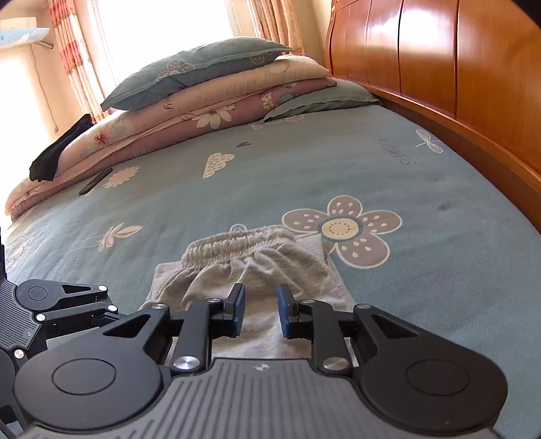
What's the range from the camera to the point at (396,259)? Measure in inches. Leave out the unit.
Answer: 9.6
Checking: how far is the point at (194,223) from my camera right now? Measure in inches. Leave out the unit.
Answer: 15.6
Which one is closer to the lens, the point at (323,155) or the point at (186,344), in this image?
Answer: point at (186,344)
How much distance separates the camera from the point at (209,23)? Measure in inches. Leave out the unit.
Answer: 67.7
Farther one, the point at (172,256) or the point at (242,25)?
Answer: point at (242,25)
Find the distance between the point at (396,259) and the point at (323,155). Measure in inches. Leave out the unit.
Answer: 11.6
